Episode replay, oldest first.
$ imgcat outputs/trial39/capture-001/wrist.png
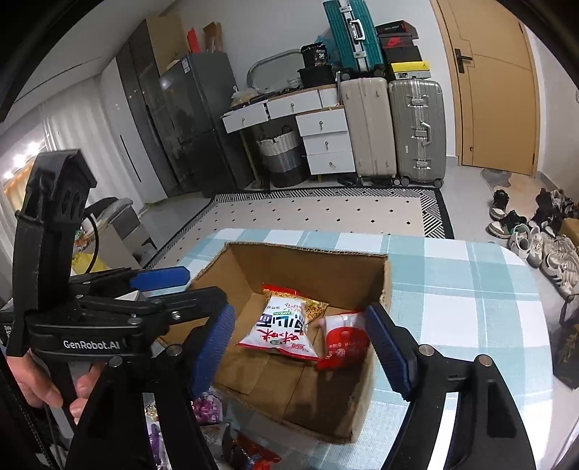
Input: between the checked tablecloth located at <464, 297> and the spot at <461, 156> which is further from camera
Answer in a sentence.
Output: Of the checked tablecloth located at <464, 297> and the spot at <461, 156>, the more remote from the camera is the spot at <461, 156>.
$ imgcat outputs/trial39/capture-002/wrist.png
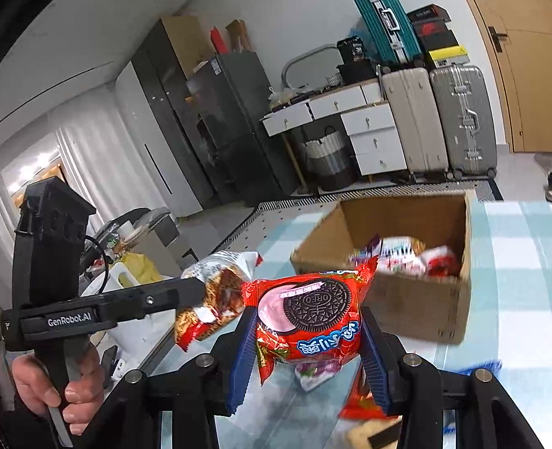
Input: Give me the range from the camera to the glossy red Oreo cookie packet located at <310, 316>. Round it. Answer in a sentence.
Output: In camera coordinates, the glossy red Oreo cookie packet located at <310, 316> has a depth of 0.1m.
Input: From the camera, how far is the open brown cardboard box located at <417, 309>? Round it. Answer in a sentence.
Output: From the viewpoint of this photo, the open brown cardboard box located at <417, 309> is 0.2m away.
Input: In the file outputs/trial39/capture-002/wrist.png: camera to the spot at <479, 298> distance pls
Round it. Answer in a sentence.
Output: Relative to the camera, the spot at <479, 298> sits at a depth of 0.2m.
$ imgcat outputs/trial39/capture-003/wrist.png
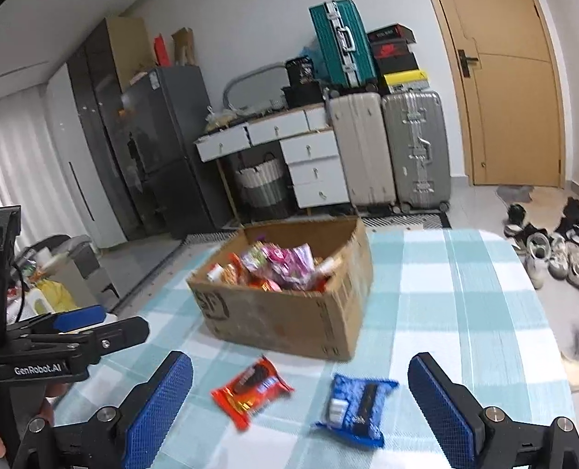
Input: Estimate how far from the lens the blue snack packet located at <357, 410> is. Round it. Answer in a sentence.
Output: The distance from the camera to the blue snack packet located at <357, 410> is 0.2m.
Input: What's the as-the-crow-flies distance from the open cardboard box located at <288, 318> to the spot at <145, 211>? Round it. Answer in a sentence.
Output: The actual distance between the open cardboard box located at <288, 318> and the spot at <145, 211> is close to 2.5m.
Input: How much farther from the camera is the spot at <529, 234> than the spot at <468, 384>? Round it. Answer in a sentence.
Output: The offset in depth of the spot at <529, 234> relative to the spot at <468, 384> is 0.7m.
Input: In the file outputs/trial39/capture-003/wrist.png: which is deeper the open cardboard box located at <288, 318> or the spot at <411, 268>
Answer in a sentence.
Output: Of the pair the open cardboard box located at <288, 318> and the spot at <411, 268>, the one farther out is the spot at <411, 268>.
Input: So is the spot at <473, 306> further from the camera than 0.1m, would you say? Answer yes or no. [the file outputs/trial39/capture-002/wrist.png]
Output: Yes
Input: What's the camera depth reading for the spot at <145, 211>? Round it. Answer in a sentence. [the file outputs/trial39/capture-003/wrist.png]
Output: Measured from the camera, the spot at <145, 211> is 2.4m away.
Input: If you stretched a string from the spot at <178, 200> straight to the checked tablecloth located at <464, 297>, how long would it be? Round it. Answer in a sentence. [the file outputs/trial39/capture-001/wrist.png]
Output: The Euclidean distance from the spot at <178, 200> to the checked tablecloth located at <464, 297> measures 2.9m.
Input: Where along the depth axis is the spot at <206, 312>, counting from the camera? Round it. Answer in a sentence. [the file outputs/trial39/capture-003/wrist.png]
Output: In camera coordinates, the spot at <206, 312> has a depth of 0.3m.
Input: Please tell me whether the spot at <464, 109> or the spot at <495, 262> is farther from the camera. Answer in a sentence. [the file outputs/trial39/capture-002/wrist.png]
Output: Comparing the spot at <464, 109> with the spot at <495, 262>, the object at greater depth is the spot at <464, 109>.
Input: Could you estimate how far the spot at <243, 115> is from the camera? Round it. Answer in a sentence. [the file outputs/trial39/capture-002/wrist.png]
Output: The z-distance from the camera to the spot at <243, 115> is 1.9m.
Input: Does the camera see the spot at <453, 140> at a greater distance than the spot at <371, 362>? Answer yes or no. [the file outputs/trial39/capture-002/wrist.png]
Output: Yes
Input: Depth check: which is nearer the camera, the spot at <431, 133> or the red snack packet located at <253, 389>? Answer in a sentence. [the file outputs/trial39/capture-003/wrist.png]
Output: Between the spot at <431, 133> and the red snack packet located at <253, 389>, the one more in the foreground is the red snack packet located at <253, 389>.
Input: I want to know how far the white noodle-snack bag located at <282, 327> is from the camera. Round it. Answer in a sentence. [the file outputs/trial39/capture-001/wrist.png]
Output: The depth of the white noodle-snack bag located at <282, 327> is 0.2m.
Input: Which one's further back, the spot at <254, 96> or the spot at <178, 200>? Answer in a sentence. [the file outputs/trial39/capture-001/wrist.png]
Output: Looking at the spot at <254, 96> and the spot at <178, 200>, the one further back is the spot at <178, 200>.
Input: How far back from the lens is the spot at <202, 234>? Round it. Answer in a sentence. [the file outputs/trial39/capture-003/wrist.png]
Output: The range from the camera to the spot at <202, 234> is 2.2m.
